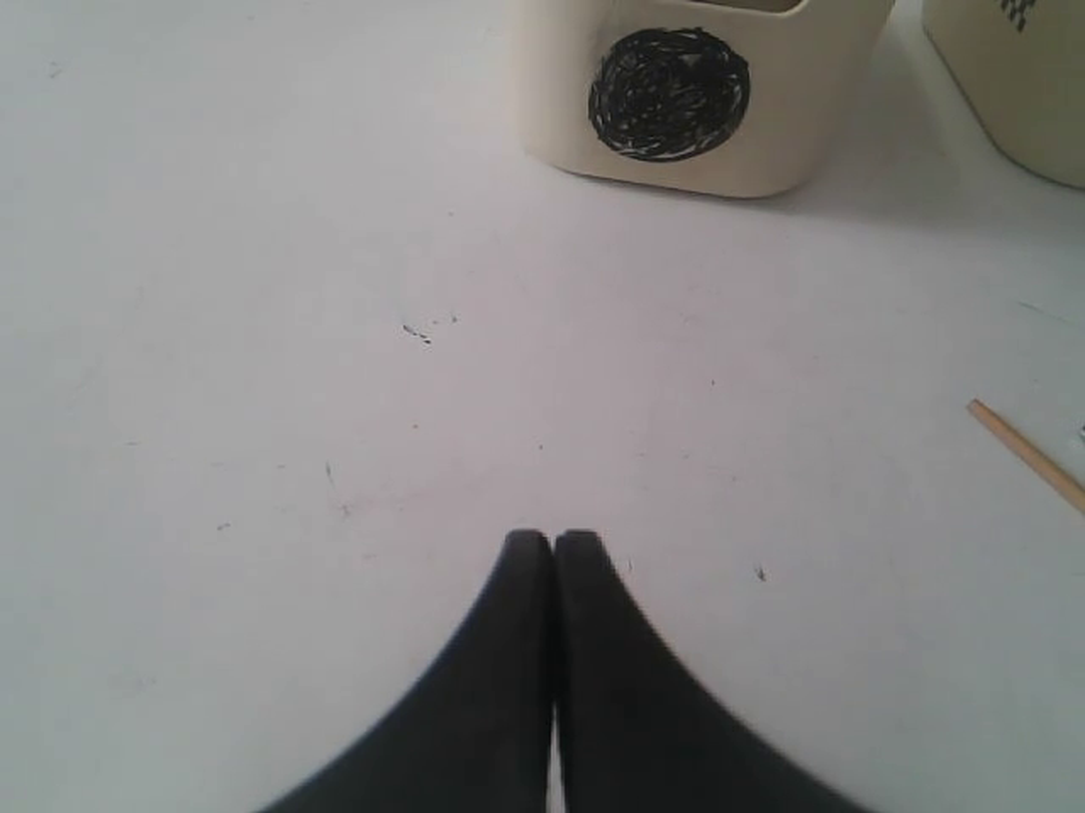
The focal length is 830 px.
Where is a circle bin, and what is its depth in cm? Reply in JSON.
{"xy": [697, 95], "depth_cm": 26.8}
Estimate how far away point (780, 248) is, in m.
0.30
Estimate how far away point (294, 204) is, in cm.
30.2
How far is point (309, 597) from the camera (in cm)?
20.8
